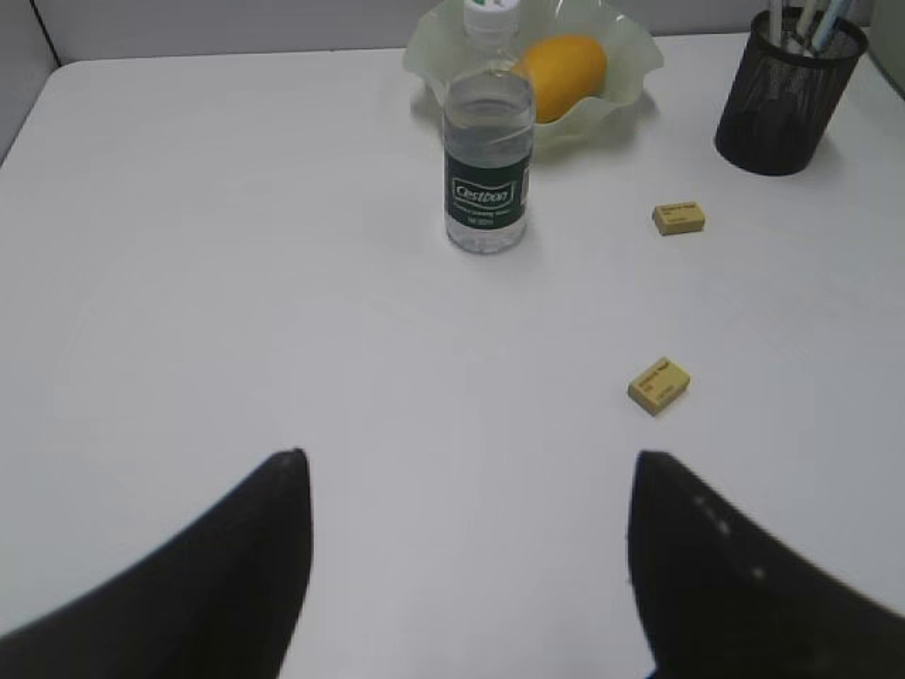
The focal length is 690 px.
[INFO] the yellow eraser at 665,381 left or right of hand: right
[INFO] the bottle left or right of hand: right
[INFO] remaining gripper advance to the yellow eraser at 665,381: 25.6 cm
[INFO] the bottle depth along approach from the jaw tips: 32.2 cm
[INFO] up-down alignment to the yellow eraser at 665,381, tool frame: 10.0 cm down
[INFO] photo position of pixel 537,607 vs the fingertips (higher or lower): lower
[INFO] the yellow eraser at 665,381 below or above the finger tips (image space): above
